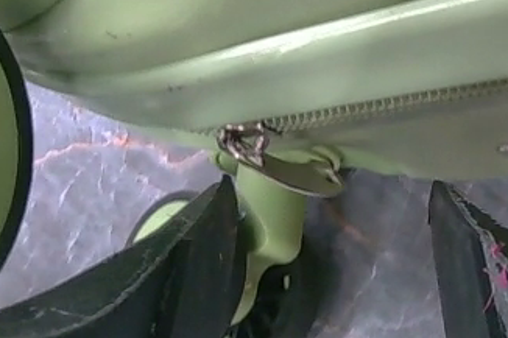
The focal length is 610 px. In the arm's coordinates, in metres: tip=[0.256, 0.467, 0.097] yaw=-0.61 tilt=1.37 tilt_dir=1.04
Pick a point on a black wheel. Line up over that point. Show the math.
Black wheel: pixel (270, 335)
Spot straight below the gripper: (418, 273)
Offset right in the image ≈ -0.043 m
Offset up in the image ≈ -0.022 m
Image right, in the arm's axes = (cos(yaw), sin(yaw)) = (cos(-0.61), sin(-0.61)) = (0.820, -0.573)
Image up, in the arm's axes = (-sin(yaw), cos(yaw)) = (0.573, 0.820)
Move = offset right * image right + offset up * image up = -0.043 * (0.820, -0.573) + (-0.022) * (0.573, 0.820) = (-0.048, 0.007) m
Target = tip + move = (0.256, 0.467) + (-0.048, 0.007) = (0.208, 0.474) m
Length of the move = sqrt((-0.048)^2 + 0.007^2) = 0.049 m
Lined up before the move (within 0.02 m)? 0.049 >= 0.02, so no
